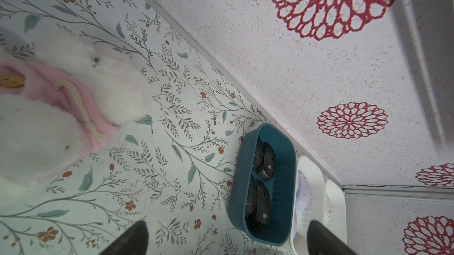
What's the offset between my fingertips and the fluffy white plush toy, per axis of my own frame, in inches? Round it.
left 6 in / up 2 in / forward 4 in
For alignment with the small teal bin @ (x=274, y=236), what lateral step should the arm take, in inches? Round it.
right 4 in
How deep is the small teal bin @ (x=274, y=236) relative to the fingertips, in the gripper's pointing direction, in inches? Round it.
approximately 7 in
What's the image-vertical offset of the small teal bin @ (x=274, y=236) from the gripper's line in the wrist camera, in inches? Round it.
down 11 in
